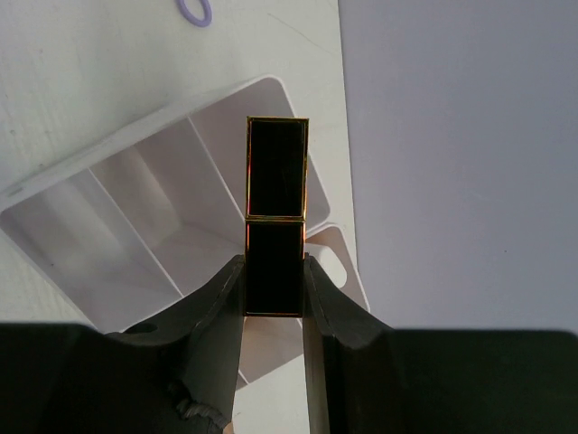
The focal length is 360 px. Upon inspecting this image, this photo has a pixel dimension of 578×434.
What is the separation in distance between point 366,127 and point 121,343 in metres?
0.40

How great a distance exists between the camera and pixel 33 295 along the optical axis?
9.55 inches

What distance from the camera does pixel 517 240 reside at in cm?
31.5

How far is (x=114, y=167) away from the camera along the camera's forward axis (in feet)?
0.85

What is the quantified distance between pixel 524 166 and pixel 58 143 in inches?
14.13

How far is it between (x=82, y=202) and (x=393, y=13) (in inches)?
12.79

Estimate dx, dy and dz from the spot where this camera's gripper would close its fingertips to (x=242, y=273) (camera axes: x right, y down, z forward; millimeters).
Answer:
(-10, 1, -25)

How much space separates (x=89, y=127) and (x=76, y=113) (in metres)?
0.01

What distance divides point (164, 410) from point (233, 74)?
304 mm

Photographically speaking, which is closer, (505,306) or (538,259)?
(538,259)

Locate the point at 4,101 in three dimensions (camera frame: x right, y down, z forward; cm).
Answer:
(-17.6, -7.5, 21.6)

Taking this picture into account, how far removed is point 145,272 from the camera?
0.25 meters

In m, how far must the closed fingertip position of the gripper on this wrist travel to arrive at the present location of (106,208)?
0.11

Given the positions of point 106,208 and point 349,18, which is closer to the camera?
point 106,208

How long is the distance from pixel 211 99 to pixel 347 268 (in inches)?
5.70

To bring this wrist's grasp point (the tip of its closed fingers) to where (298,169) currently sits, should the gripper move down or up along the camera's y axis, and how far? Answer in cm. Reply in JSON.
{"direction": "up", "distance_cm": 3.6}

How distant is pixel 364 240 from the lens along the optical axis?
1.505 ft

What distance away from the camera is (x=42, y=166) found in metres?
0.23

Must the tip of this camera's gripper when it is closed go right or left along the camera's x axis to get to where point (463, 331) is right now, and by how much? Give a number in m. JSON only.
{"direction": "right", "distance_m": 0.023}

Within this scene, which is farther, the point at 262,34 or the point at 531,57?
the point at 262,34

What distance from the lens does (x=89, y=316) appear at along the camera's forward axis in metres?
0.21

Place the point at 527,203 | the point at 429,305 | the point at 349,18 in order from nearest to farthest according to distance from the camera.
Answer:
the point at 527,203 < the point at 349,18 < the point at 429,305

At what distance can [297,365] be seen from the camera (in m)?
0.43

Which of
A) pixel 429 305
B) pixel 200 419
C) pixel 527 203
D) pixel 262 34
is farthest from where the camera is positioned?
pixel 429 305

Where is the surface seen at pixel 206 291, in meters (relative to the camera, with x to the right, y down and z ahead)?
(-0.023, 0.020, 0.100)

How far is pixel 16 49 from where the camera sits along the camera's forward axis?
21.6cm

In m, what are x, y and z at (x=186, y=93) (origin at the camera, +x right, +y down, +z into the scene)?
(-0.085, -0.106, 0.290)
